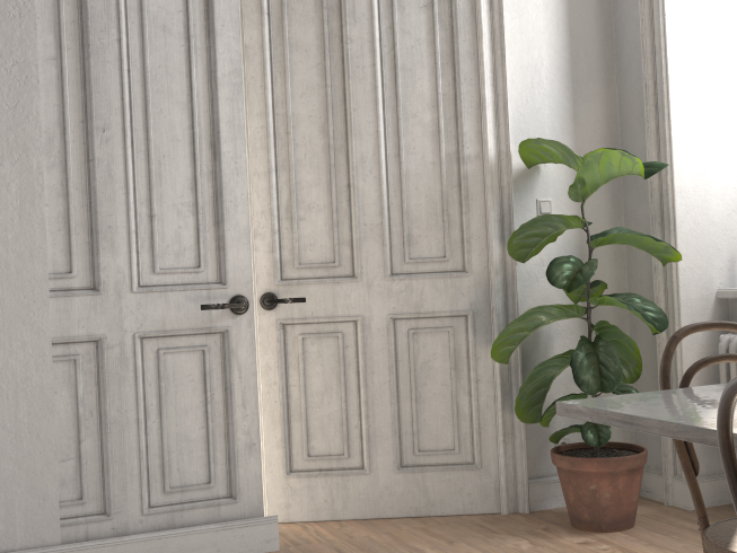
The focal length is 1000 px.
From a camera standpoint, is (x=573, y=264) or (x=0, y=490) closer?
(x=0, y=490)

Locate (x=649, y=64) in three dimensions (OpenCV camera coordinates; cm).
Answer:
(124, -93, 441)

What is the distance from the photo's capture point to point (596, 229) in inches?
182

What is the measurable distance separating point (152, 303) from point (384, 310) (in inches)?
41.9

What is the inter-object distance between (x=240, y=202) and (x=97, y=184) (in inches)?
22.2

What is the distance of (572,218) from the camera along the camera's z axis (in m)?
4.19

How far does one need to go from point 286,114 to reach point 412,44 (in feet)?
2.11

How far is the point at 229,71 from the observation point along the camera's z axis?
4.01 meters

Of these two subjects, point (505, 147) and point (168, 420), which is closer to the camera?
point (168, 420)

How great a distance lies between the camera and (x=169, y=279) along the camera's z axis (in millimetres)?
3921

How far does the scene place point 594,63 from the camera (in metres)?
4.64

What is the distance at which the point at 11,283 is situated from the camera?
366 cm

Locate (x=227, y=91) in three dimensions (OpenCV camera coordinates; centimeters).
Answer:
(-57, -74, 400)

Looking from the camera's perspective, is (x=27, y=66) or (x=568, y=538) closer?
(x=27, y=66)

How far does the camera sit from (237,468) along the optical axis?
13.1 feet

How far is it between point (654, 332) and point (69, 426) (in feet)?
7.56

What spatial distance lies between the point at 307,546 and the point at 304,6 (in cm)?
233

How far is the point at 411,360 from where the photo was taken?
4437mm

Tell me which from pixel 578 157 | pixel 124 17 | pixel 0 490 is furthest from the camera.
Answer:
pixel 578 157

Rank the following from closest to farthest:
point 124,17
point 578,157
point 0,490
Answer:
point 0,490 < point 124,17 < point 578,157

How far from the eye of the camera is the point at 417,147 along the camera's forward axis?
4450 millimetres

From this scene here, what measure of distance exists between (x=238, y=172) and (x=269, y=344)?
2.76 ft

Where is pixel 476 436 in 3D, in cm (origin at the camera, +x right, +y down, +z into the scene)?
(48, 70, 442)
